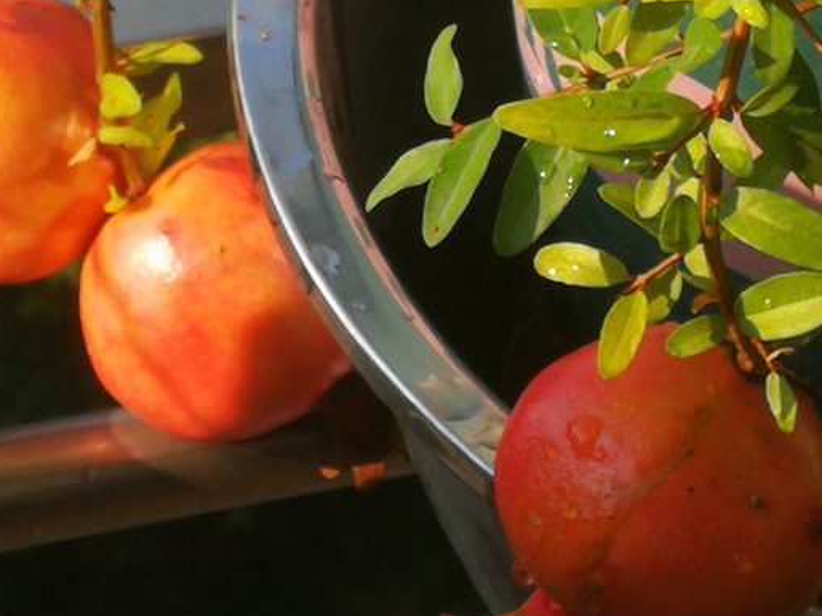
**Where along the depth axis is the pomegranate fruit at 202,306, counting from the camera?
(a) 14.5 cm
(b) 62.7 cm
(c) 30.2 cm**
b

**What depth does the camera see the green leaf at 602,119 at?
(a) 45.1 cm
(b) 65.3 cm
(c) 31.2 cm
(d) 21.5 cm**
a

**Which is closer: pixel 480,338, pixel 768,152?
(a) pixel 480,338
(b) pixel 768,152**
b

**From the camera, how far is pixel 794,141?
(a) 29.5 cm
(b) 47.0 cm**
b

